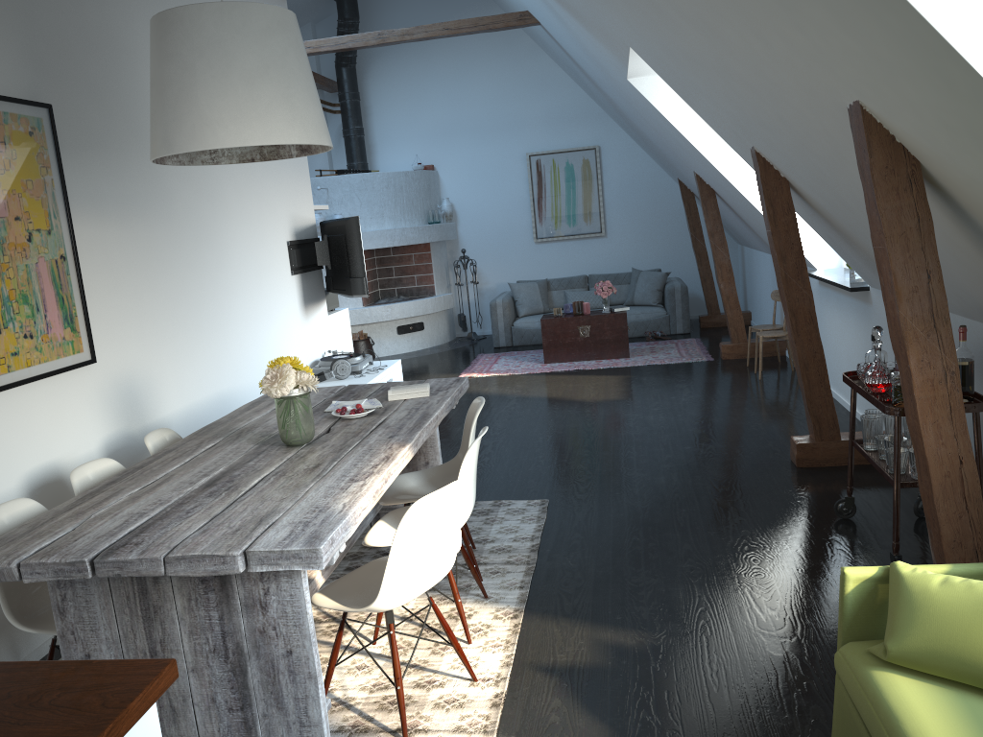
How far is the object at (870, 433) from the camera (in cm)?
391.1
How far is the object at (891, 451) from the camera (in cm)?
365.9
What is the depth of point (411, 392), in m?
4.277
